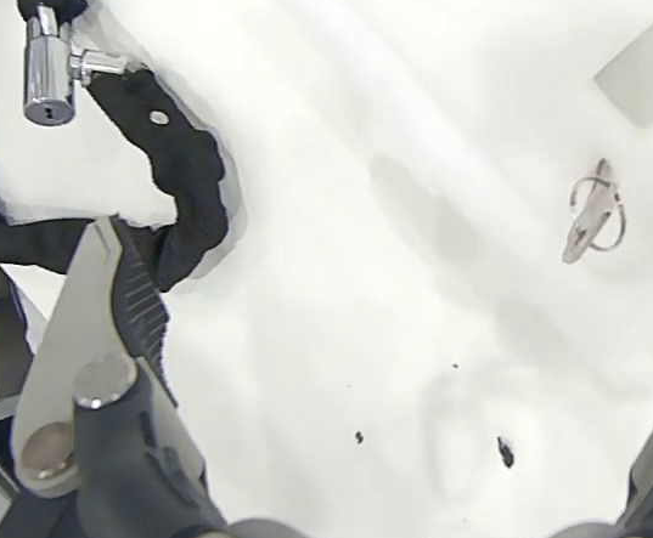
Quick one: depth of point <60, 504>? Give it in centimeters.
That's 9cm.
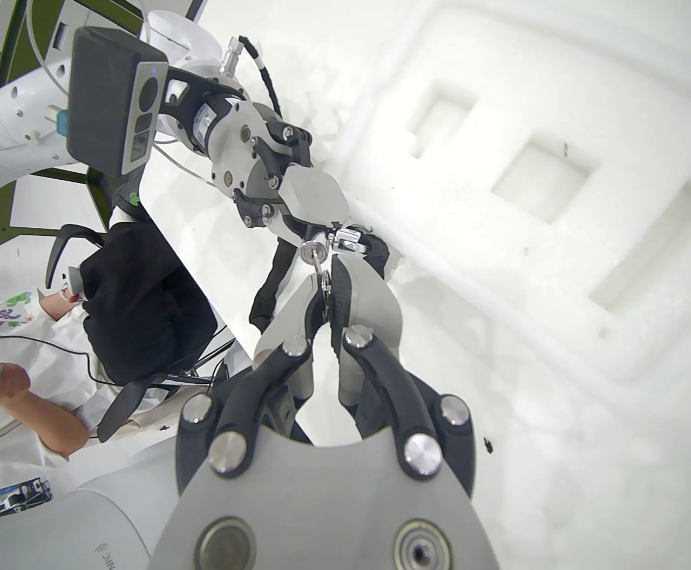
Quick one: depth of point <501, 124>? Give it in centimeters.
That's 18cm.
